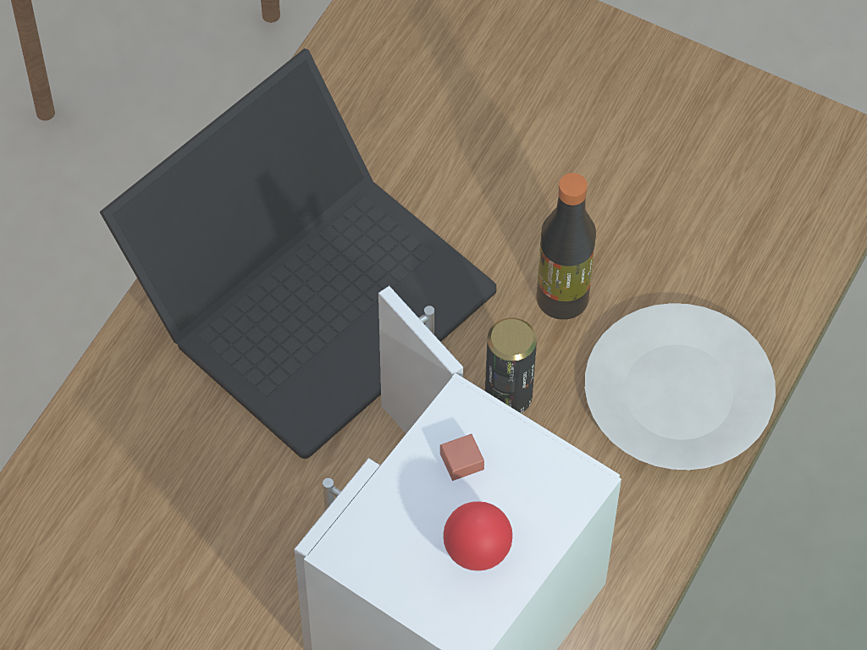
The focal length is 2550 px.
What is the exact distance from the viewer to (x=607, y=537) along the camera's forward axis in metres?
2.598

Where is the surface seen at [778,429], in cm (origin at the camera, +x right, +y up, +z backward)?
(48.1, -14.6, -355.1)

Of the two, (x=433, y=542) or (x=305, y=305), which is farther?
(x=305, y=305)

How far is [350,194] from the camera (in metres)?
2.951

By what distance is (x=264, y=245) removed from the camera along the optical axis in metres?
2.893

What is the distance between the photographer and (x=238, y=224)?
9.394 feet

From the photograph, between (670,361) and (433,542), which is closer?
(433,542)

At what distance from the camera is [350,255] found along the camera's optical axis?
2913 mm

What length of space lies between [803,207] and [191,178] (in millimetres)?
716

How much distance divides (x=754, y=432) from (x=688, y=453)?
0.077m

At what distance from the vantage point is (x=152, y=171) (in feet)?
9.117

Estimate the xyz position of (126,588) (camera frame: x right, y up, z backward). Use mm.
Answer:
(-327, -281, -2714)

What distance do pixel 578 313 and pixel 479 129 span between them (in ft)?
0.913

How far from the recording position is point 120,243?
2773 mm

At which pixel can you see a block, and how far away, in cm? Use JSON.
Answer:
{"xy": [461, 457], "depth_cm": 249.4}

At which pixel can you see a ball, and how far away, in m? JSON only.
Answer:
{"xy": [477, 536], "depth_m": 2.404}

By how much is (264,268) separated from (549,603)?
59.3cm

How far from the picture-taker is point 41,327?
362.8cm

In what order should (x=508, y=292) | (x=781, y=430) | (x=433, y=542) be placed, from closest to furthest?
(x=433, y=542) < (x=508, y=292) < (x=781, y=430)
